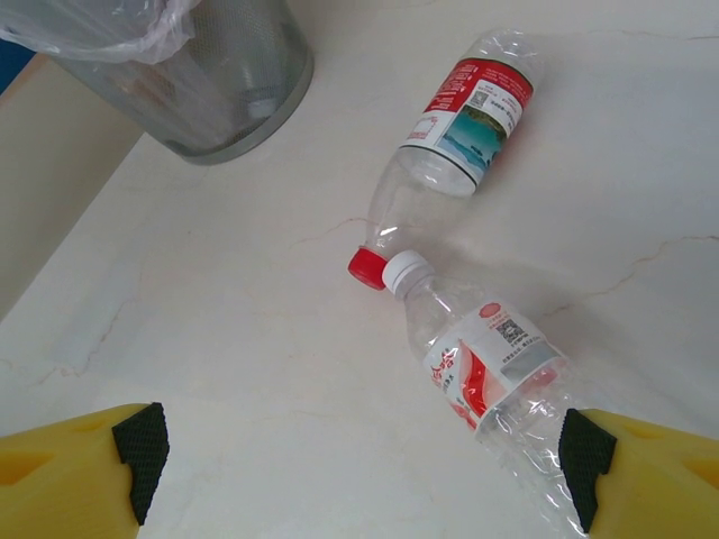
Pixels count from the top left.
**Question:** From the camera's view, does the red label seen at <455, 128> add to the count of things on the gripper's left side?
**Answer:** no

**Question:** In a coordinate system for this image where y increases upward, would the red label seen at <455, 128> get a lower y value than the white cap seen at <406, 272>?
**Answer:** no

